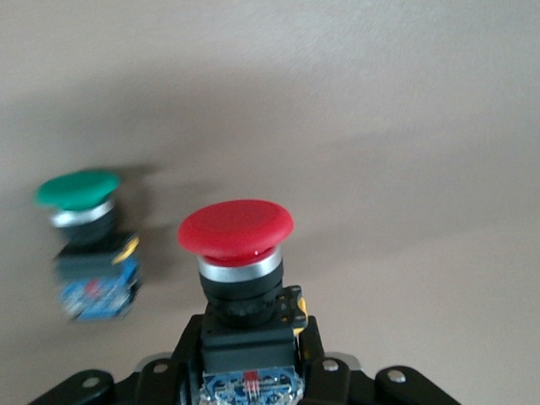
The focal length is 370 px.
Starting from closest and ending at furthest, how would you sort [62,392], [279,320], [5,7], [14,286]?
[62,392] < [279,320] < [5,7] < [14,286]

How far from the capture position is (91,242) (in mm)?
204

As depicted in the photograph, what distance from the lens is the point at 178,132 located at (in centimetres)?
20.8

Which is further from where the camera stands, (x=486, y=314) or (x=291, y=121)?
(x=486, y=314)

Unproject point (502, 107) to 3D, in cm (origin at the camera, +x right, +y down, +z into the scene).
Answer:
(13.5, -5.5, 21.1)

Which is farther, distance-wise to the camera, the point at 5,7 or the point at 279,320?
the point at 5,7

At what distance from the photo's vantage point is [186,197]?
0.222 meters

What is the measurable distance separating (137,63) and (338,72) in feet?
0.351

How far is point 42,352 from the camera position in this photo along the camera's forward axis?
25.5cm

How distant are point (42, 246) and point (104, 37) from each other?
0.424 ft

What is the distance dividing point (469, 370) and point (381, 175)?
0.580 ft

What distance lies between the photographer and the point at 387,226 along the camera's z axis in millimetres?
234

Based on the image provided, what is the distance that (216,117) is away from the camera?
0.677 feet

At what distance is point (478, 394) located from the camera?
0.288 metres

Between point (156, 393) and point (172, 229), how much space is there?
0.443 feet

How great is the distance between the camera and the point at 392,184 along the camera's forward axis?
0.224m

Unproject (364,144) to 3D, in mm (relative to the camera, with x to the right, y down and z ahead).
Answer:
(55, -34, 215)

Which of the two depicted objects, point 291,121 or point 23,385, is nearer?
point 291,121

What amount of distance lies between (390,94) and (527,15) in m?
0.083

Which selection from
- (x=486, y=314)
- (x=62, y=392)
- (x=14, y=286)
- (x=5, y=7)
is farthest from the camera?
(x=486, y=314)

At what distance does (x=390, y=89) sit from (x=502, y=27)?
67 millimetres

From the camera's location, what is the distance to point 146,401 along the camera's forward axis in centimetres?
9.6

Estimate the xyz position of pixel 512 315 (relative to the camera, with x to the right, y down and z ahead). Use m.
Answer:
(0.175, 0.082, 0.263)
